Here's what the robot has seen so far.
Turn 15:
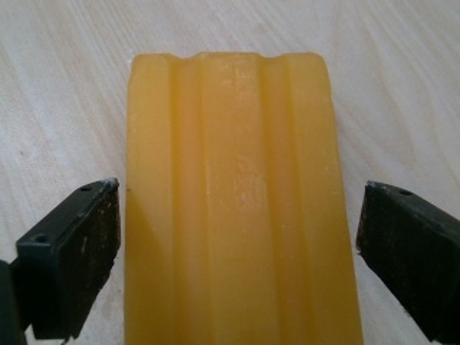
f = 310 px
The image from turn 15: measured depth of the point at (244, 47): 14.5 cm
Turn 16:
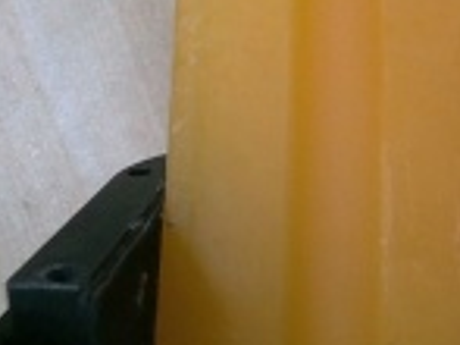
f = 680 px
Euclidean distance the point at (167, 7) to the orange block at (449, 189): 9.1 cm
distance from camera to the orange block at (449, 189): 7.2 cm
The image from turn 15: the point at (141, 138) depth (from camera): 9.7 cm
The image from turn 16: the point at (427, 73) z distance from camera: 7.2 cm
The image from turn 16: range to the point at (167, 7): 14.7 cm
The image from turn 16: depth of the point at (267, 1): 7.7 cm
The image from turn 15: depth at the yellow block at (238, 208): 10.2 cm
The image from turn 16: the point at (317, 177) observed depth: 7.6 cm
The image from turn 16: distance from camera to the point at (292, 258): 7.6 cm
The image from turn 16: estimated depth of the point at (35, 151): 14.9 cm
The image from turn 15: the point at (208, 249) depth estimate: 9.9 cm
